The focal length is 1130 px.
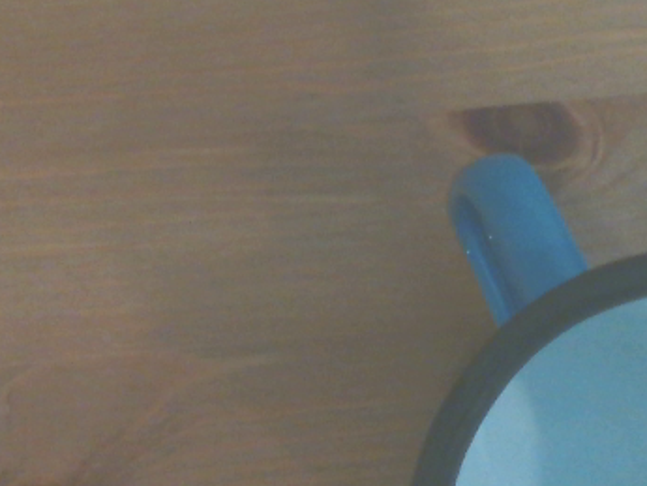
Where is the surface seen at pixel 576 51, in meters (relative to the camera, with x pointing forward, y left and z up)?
(0.249, -0.056, 0.042)

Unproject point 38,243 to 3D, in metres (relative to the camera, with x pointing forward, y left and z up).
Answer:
(0.247, 0.062, 0.000)

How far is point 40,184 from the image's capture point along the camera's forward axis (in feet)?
0.815

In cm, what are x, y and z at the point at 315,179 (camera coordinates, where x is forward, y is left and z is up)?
(24.7, 0.2, 1.4)

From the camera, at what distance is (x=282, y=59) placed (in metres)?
0.250

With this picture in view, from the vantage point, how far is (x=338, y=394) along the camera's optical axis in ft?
0.795

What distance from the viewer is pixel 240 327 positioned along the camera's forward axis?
0.244 meters

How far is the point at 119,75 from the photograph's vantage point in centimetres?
25.1

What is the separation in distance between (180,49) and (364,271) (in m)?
0.064

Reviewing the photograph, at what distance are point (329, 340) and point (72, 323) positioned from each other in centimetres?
5.5

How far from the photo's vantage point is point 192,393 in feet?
0.798

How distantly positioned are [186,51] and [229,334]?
0.064m

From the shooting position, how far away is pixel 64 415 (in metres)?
0.243

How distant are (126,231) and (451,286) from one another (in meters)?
0.071

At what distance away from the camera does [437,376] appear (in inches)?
9.54

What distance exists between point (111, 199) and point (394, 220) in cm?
6.2

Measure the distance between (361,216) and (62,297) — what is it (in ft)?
0.219

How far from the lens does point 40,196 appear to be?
248 mm
